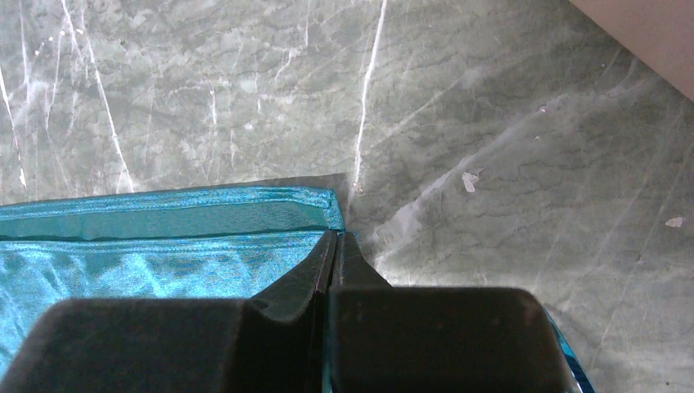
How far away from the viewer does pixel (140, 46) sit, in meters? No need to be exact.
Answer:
approximately 0.18 m
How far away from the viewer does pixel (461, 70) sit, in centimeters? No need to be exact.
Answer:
approximately 14 cm
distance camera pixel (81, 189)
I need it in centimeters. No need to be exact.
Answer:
approximately 20 cm
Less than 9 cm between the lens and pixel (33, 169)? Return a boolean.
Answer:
false
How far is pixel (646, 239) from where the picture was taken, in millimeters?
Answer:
approximately 137 mm
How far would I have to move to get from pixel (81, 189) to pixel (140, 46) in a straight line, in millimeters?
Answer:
approximately 92 mm
